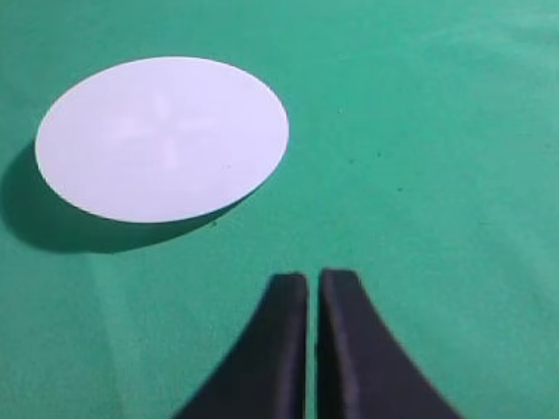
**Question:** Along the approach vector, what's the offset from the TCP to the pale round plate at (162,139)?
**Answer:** 22.6 centimeters

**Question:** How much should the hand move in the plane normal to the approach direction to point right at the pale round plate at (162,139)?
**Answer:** Left 7.1 centimeters; down 5.5 centimeters

